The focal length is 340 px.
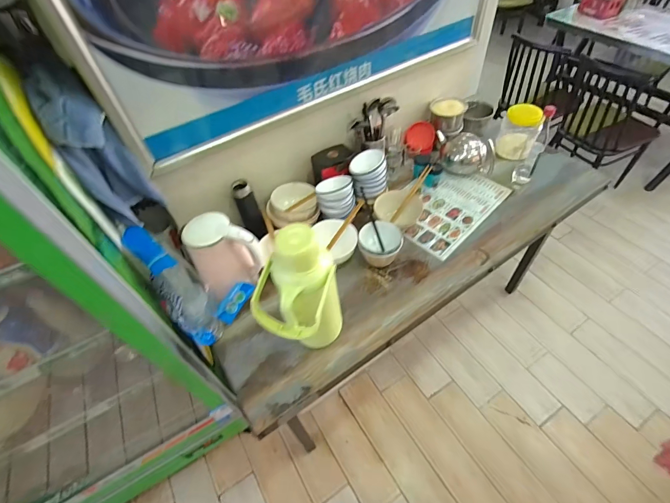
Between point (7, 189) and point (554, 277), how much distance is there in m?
2.276

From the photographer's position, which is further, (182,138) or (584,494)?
(584,494)

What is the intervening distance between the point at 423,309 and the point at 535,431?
96.3 cm

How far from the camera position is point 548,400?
1509 millimetres

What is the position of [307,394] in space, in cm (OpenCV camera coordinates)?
(-6.7, 35.0, 83.4)

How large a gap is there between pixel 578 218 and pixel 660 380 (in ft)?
3.128

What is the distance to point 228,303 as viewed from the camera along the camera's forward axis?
3.031ft

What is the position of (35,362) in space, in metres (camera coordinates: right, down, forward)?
(-0.693, 0.256, 0.797)

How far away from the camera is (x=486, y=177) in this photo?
1.268 m

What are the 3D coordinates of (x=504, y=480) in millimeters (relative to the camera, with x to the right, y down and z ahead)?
(646, 869, 1289)

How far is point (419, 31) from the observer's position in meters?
1.042

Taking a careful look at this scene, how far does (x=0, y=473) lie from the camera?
125.6 centimetres

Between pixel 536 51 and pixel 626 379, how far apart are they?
172.5cm

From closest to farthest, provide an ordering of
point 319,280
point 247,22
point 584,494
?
point 319,280 → point 247,22 → point 584,494

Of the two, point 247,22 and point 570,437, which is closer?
point 247,22

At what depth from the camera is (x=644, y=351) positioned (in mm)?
1632

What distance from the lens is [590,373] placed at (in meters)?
1.568

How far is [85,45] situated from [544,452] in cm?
193.5

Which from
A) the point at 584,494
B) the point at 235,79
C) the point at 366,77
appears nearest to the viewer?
the point at 235,79

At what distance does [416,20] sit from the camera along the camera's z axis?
3.333ft

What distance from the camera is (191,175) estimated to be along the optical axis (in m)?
0.932

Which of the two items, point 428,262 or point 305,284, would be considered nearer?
point 305,284

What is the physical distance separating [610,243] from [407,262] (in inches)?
64.46
